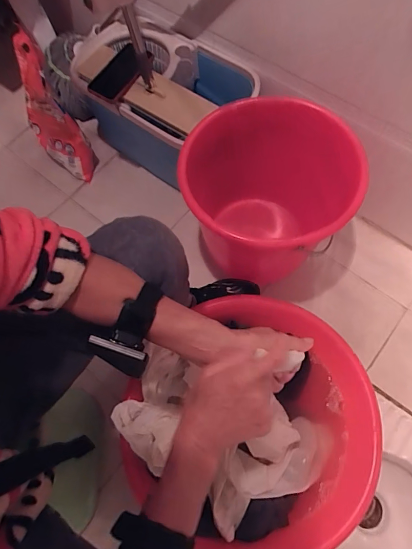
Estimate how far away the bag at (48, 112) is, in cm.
101.0
